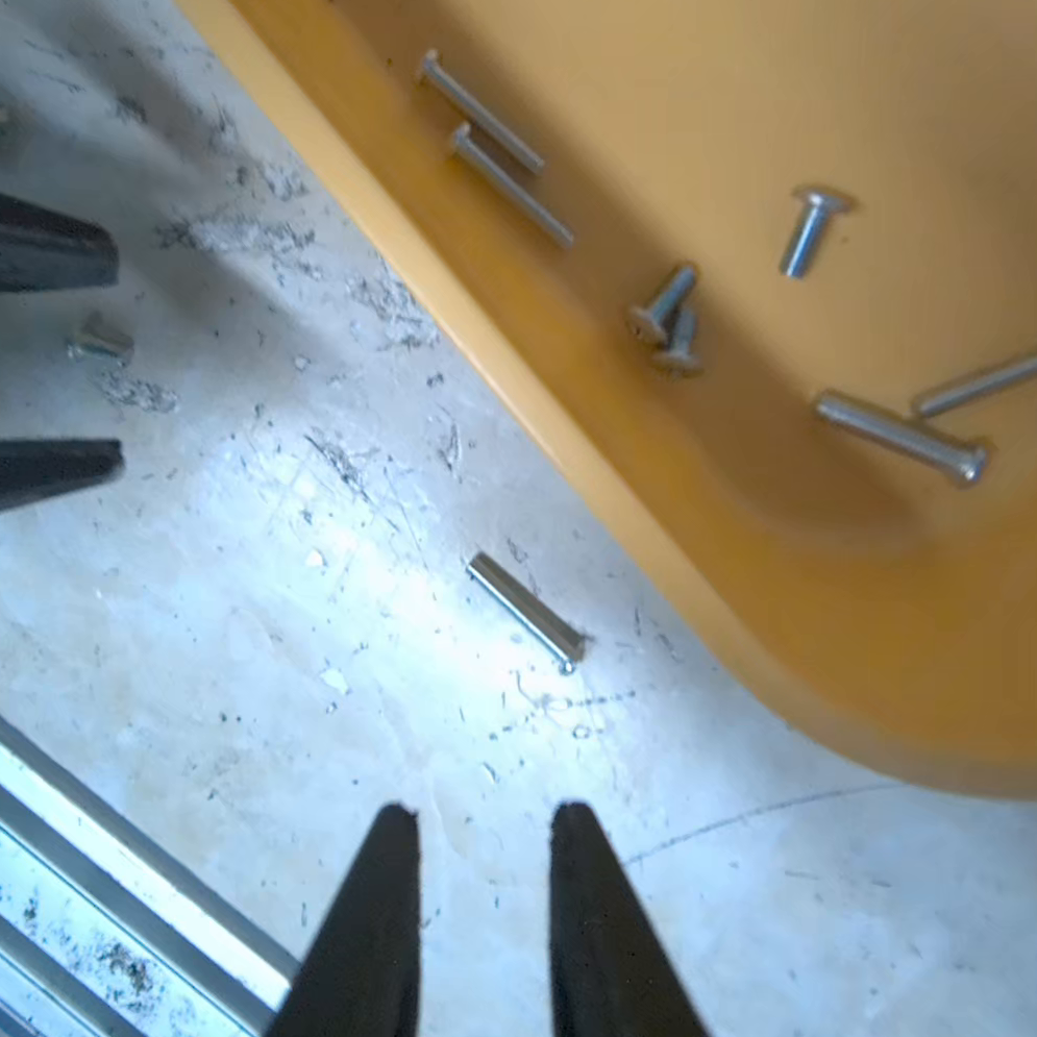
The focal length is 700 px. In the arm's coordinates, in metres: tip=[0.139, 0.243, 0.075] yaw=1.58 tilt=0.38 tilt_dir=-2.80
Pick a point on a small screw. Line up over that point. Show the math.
Small screw: at (674, 356)
Going straight down, the gripper lands at: (487, 650)
Error right in the image ≈ 0.038 m
Error up in the image ≈ 0.063 m
Image right, in the arm's axes = (cos(yaw), sin(yaw)) = (cos(1.58), sin(1.58)) = (-0.009, 1.000)
Image up, in the arm's axes = (-sin(yaw), cos(yaw)) = (-1.000, -0.009)
Move = error right × image right + error up × image up = 0.038 × (-0.009, 1.000) + 0.063 × (-1.000, -0.009) = (-0.063, 0.037) m
New position = tip + move = (0.139, 0.243) + (-0.063, 0.037) = (0.076, 0.280) m
Distance to move = √((-0.063)² + 0.037²) = 0.073 m
Lined up before moving (within 0.02 m)? 0.073 ≥ 0.02, so no
